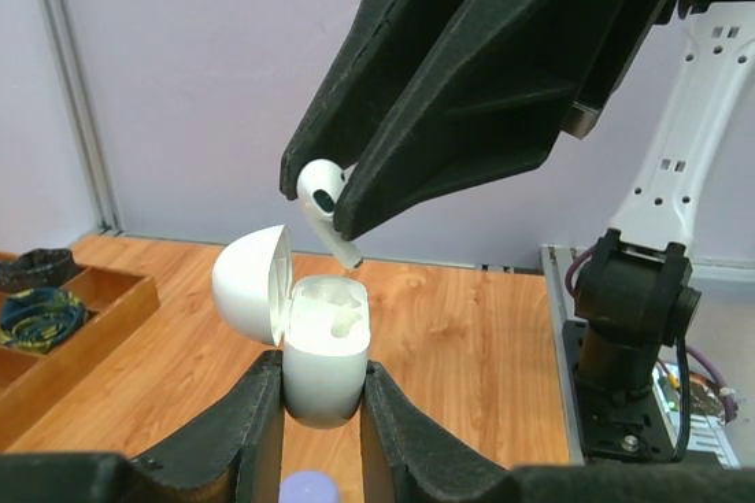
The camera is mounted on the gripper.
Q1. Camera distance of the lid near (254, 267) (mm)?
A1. 119mm.

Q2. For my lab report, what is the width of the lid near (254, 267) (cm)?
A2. 2cm.

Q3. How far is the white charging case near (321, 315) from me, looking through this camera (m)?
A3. 0.13m.

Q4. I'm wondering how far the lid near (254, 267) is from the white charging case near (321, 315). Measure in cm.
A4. 2cm.

